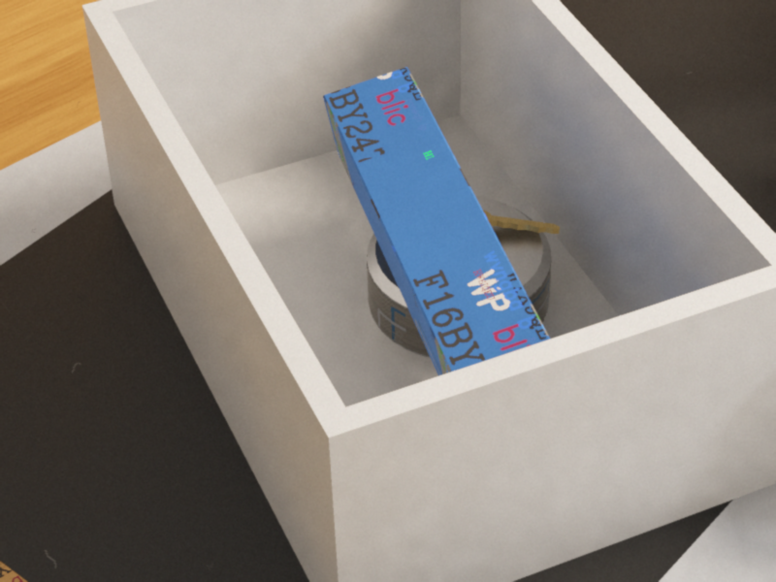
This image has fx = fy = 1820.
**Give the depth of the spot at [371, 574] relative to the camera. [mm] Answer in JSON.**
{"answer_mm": 698}

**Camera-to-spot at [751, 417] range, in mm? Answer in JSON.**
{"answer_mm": 737}

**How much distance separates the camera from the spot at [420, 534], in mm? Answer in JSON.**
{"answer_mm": 695}

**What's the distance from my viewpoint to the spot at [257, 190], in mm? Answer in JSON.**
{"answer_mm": 924}

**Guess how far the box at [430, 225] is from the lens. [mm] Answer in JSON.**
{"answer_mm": 775}

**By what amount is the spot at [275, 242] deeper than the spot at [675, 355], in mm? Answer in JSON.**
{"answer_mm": 204}

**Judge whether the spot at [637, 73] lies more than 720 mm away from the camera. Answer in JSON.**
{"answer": true}

